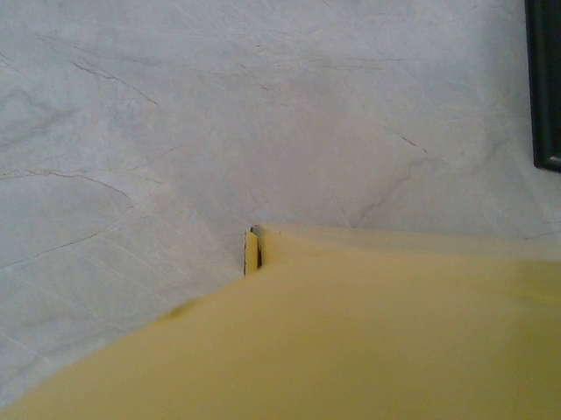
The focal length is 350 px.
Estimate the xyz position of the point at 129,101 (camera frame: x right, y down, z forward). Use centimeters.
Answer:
(-8.0, -5.9, 18.6)

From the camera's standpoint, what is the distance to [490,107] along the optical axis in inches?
8.71

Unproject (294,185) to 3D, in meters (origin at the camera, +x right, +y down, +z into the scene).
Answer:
(0.010, -0.014, 0.187)

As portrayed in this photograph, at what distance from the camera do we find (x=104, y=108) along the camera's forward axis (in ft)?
0.601

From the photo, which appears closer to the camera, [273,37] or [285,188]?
[285,188]

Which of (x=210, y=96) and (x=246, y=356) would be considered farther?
(x=210, y=96)

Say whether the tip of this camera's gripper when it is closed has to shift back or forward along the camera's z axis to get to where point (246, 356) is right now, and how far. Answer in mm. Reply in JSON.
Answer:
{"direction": "back", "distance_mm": 19}

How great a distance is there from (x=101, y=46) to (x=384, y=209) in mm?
184

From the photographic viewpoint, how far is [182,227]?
0.565ft

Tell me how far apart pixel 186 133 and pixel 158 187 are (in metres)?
0.034

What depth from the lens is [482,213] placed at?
0.199 metres

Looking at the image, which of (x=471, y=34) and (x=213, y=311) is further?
(x=471, y=34)

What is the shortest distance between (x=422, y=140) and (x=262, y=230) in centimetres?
11.3

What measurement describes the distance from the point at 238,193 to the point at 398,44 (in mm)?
148

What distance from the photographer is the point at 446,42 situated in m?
0.231

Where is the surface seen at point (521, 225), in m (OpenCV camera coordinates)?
(0.145, 0.008, 0.201)

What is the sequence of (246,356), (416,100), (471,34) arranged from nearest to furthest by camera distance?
(246,356)
(416,100)
(471,34)

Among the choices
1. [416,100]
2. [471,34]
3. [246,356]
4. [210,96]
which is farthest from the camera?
[471,34]

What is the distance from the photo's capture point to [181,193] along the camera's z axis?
0.177 m

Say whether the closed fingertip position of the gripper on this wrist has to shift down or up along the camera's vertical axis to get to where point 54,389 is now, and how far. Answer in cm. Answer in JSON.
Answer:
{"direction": "down", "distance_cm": 4.0}

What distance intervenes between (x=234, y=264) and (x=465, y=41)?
217 mm

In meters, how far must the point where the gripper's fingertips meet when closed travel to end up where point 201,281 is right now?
0.082

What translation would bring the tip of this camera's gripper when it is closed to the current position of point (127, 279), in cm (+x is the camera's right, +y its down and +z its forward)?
(-7.1, -0.3, 6.9)

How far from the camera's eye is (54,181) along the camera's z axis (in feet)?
0.554

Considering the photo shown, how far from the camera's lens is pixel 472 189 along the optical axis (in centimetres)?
20.3

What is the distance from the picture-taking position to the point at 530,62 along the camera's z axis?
0.235m
